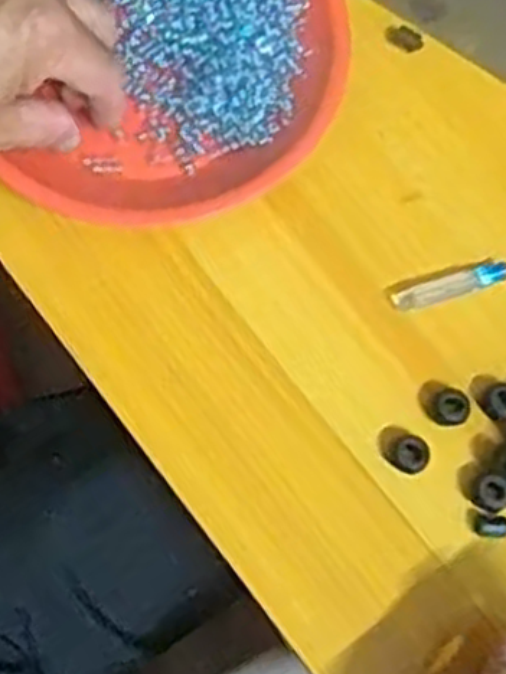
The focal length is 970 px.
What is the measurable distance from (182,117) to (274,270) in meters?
0.091

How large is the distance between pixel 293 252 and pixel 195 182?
0.060 metres

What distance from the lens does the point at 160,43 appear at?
0.506m

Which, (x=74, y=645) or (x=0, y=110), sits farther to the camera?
(x=74, y=645)

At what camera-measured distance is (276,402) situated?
474mm

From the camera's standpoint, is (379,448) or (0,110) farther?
(379,448)

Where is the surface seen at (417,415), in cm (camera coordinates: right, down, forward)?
(7.6, 3.7, 46.7)

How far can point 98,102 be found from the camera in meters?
0.443

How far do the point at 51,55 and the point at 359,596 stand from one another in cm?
27.0

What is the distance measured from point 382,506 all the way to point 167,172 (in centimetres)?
19.4

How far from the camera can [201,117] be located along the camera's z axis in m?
0.493

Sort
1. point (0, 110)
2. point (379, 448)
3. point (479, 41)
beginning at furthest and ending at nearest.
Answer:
1. point (479, 41)
2. point (379, 448)
3. point (0, 110)

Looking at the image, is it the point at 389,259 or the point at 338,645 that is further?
the point at 389,259

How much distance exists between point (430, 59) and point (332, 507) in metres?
0.240

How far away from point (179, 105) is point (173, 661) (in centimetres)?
61.9

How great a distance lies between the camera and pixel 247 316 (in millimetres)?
483

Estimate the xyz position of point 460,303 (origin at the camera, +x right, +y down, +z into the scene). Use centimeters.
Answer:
(9.8, -1.6, 48.3)

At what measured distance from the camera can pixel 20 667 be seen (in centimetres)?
46.3

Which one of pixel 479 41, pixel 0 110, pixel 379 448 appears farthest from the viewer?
pixel 479 41

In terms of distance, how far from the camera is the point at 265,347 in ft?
1.574

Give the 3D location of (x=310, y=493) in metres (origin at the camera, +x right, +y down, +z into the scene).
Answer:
(0.026, 0.073, 0.458)

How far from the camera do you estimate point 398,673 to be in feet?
1.420

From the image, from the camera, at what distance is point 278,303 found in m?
0.483
